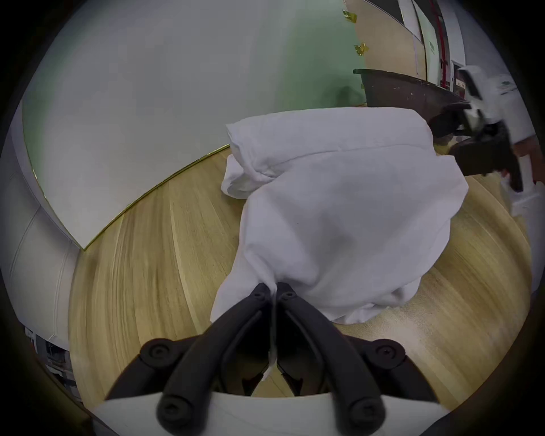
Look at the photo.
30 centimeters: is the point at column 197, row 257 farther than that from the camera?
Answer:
no
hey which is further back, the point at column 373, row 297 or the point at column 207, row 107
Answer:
the point at column 207, row 107
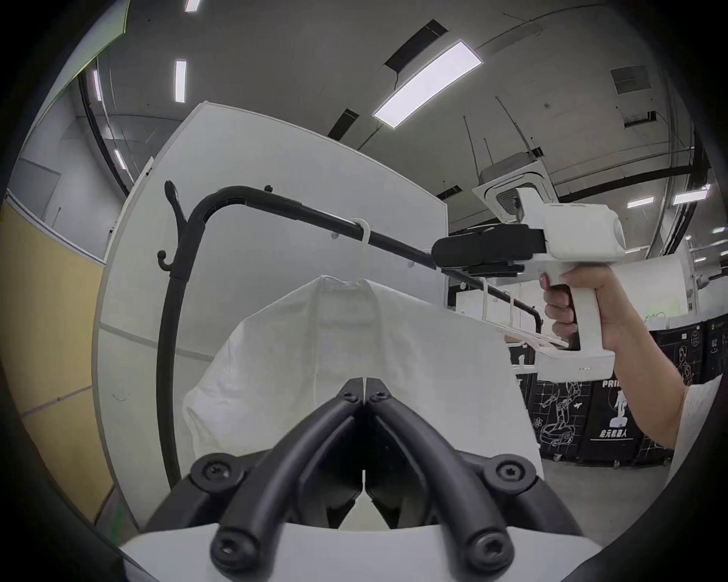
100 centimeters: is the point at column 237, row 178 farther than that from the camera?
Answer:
no
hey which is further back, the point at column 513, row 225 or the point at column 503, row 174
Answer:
the point at column 503, row 174
